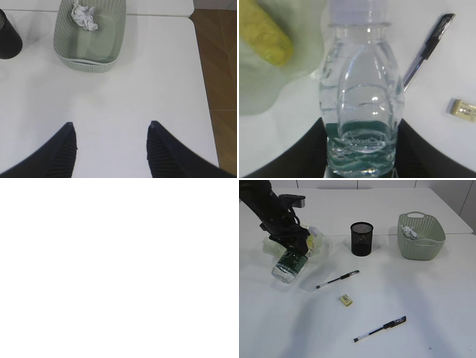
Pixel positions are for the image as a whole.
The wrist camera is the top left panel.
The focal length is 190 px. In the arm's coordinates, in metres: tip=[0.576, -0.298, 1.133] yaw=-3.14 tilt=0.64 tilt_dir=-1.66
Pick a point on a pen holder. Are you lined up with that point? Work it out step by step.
Pen holder: pixel (0, 33)
Spot straight below the gripper: (98, 127)
Gap right in the image ≈ -0.208 m
Gap up in the image ≈ 0.197 m
Image right, in the arm's axes = (cos(yaw), sin(yaw)) = (cos(-3.14), sin(-3.14)) = (-1.000, -0.002)
Image up, in the arm's axes = (-sin(yaw), cos(yaw)) = (0.002, -1.000)
Move = gap right * image right + gap up * image up = -0.208 * (-1.000, -0.002) + 0.197 * (0.002, -1.000) = (0.208, -0.197) m
Goal = tip + move = (0.576, -0.298) + (0.208, -0.197) = (0.784, -0.495) m
Length of the move = sqrt(0.208^2 + (-0.197)^2) = 0.286 m
Lined up (within 0.02 m)? 0.286 >= 0.02, so no
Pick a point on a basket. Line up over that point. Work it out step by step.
Basket: pixel (90, 47)
Spot straight below the gripper: (98, 127)
Gap right in the image ≈ -0.021 m
Gap up in the image ≈ 0.213 m
Image right, in the arm's axes = (cos(yaw), sin(yaw)) = (cos(-3.14), sin(-3.14)) = (-1.000, -0.002)
Image up, in the arm's axes = (-sin(yaw), cos(yaw)) = (0.002, -1.000)
Move = gap right * image right + gap up * image up = -0.021 * (-1.000, -0.002) + 0.213 * (0.002, -1.000) = (0.021, -0.213) m
Goal = tip + move = (0.576, -0.298) + (0.021, -0.213) = (0.597, -0.511) m
Length of the move = sqrt(0.021^2 + (-0.213)^2) = 0.214 m
Lined up before moving (within 0.02 m)? 0.214 >= 0.02, so no
